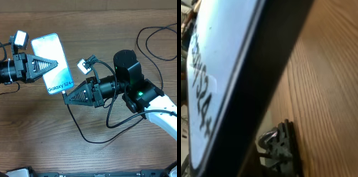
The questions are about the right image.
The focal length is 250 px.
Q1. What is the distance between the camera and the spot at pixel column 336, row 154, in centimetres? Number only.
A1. 43.4

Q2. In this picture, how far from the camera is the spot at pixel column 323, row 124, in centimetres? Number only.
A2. 48.4

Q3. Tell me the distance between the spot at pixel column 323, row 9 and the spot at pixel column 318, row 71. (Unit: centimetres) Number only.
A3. 19.7

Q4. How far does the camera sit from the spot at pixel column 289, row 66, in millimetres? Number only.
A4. 660

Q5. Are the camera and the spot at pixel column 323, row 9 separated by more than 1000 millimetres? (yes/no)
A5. no

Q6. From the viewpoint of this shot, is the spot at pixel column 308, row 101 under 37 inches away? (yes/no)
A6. yes

